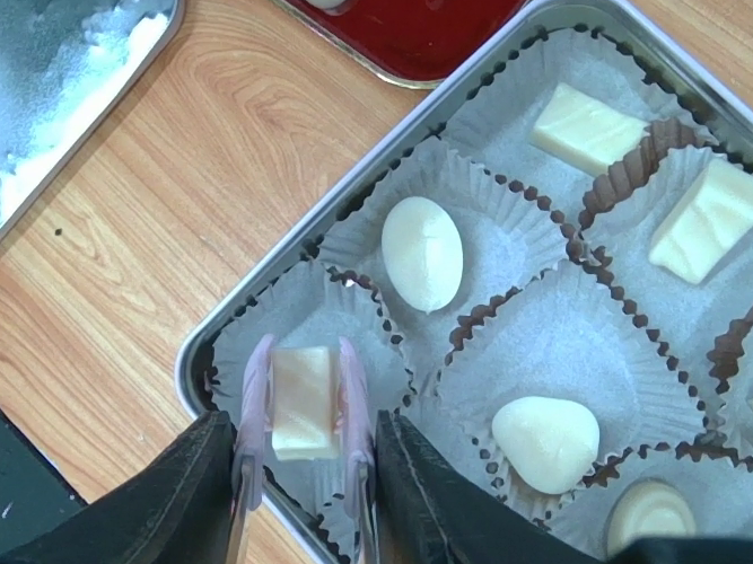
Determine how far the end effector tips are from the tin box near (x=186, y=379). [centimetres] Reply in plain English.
The distance from the fingertips to the tin box near (x=186, y=379) is 9.9 cm.
